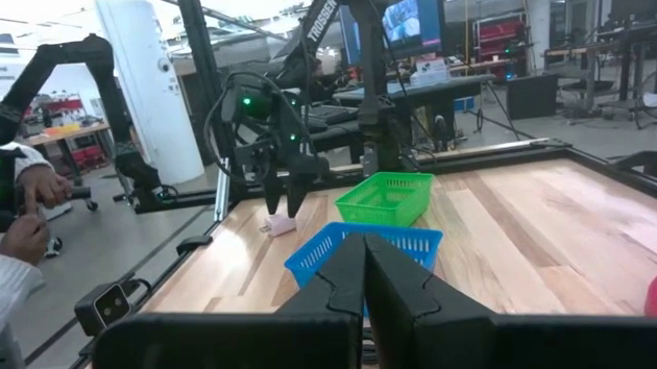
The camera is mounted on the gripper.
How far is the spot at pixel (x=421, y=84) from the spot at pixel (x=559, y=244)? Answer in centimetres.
about 92.6 centimetres
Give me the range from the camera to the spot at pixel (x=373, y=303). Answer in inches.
about 3.4 inches
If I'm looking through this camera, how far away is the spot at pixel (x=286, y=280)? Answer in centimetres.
about 45.2 centimetres
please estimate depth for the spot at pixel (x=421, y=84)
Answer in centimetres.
about 123.2 centimetres
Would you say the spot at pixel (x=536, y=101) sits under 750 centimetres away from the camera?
yes
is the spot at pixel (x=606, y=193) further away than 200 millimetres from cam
yes
